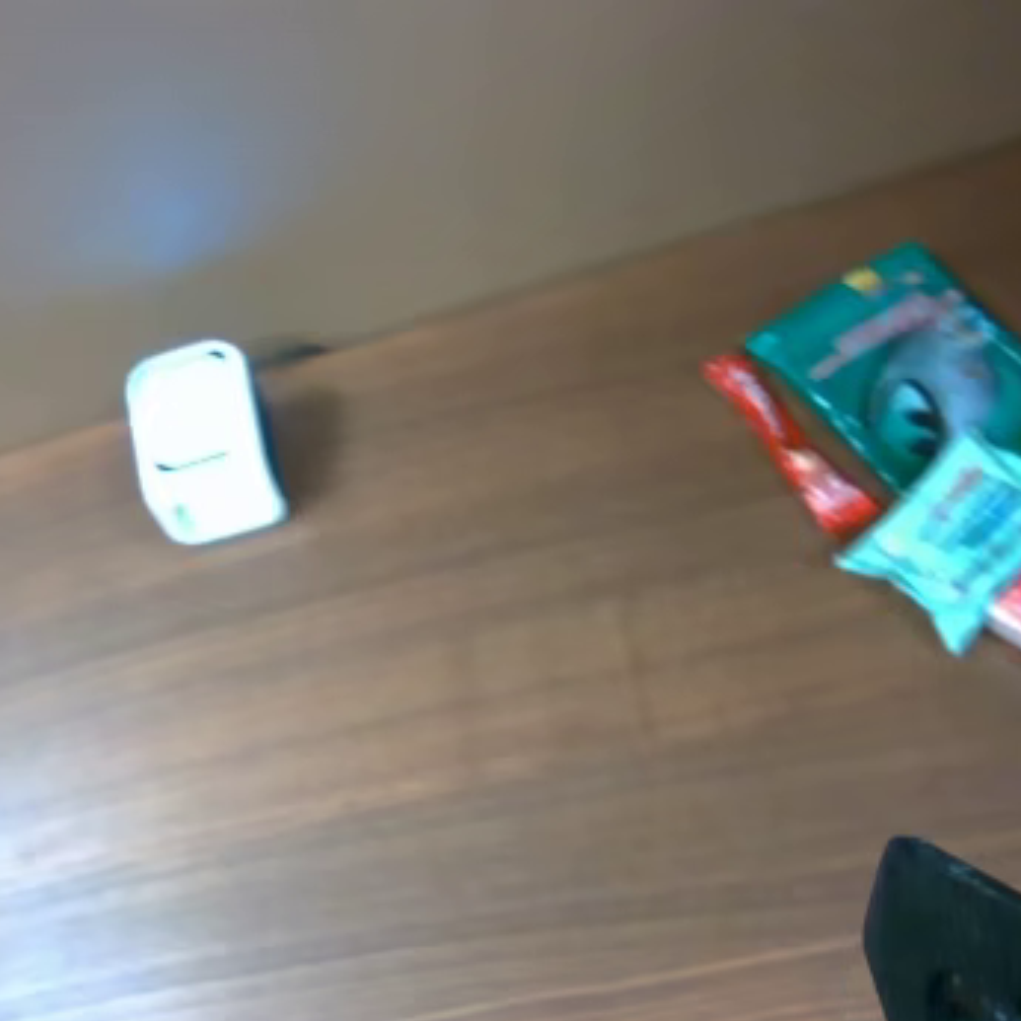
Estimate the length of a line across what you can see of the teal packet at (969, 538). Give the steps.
Real size ≈ 7.5 cm
Edges: (913, 486), (1013, 579)
Size in the image = √((1013 − 913)² + (579 − 486)²) = 137 px
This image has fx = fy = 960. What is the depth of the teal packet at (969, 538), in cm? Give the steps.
Distance from the camera = focal length × real size / size in the image = 960 × 7.5 / 137 = 52.6 cm
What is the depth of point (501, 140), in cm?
66.8
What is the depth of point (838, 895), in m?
0.491
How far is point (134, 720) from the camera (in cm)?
65.9
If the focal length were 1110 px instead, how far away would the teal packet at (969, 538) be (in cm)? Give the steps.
Distance from the camera = focal length × real size / size in the image = 1110 × 7.5 / 137 = 60.8 cm
